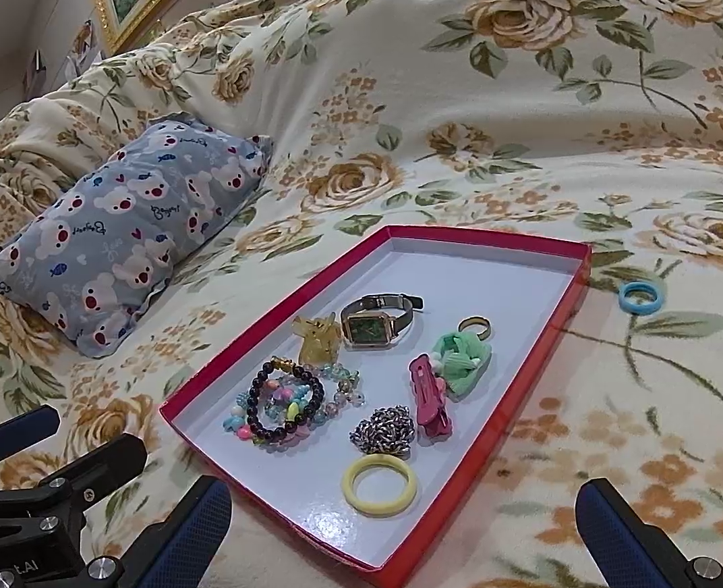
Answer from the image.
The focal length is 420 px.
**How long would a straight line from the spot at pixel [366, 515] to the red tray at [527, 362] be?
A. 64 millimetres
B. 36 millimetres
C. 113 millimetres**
C

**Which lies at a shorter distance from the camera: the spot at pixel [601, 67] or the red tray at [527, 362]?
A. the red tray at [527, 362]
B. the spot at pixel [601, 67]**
A

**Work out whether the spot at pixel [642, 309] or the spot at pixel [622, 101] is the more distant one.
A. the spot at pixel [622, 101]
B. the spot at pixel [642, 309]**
A

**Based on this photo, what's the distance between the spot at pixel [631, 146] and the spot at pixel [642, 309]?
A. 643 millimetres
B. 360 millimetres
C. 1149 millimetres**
B

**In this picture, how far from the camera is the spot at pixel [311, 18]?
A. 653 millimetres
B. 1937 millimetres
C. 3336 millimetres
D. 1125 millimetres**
A

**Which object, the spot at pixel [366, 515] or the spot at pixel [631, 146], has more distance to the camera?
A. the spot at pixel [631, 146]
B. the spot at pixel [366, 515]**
A

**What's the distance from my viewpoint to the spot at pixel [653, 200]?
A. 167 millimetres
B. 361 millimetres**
B

